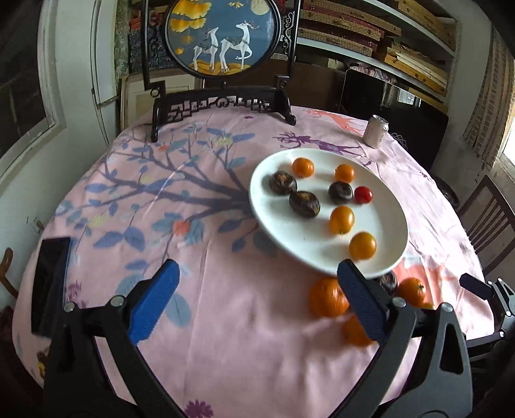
Question: Quick check: width of the dark wrinkled fruit seen at [304, 204]?
Answer: 43 mm.

Question: What depth would a depth sensor at the camera report for the white plate seen at [304, 238]?
Answer: 244 mm.

Question: How much is the distance from the dark wrinkled fruit seen at [304, 204] to the white plate seen at [304, 238]?
Answer: 46 mm.

